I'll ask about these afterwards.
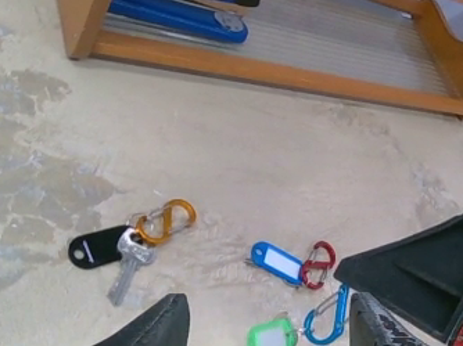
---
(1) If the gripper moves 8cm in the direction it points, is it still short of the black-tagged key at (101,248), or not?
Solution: yes
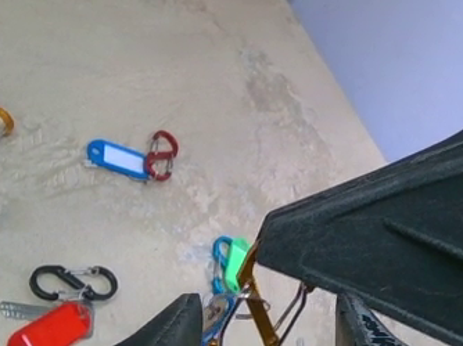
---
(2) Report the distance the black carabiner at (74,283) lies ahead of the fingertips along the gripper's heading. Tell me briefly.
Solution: The black carabiner at (74,283): 10.2cm.
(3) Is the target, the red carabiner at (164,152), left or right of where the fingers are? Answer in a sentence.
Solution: I'd say left.
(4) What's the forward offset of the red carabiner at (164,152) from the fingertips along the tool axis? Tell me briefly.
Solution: Approximately 23.1cm.
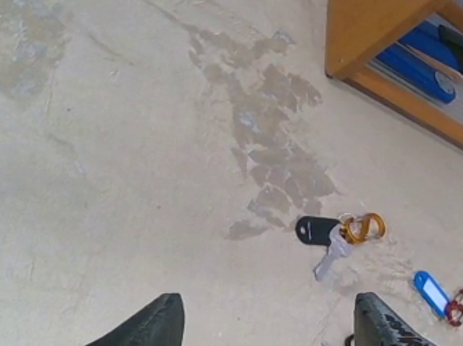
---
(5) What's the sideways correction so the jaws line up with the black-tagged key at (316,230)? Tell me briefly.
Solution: Looks like 2.4cm right.
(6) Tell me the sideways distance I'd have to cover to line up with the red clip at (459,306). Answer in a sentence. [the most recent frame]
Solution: That's 15.7cm right.
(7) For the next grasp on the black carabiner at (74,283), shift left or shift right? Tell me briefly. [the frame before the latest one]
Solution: Easy: left.
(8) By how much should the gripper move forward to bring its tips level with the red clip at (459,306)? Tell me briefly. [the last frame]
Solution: 18.8cm.
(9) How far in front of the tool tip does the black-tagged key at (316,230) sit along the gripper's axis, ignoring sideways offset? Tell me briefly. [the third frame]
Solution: 19.1cm more.
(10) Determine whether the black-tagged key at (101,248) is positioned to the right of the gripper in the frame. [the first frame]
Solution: no
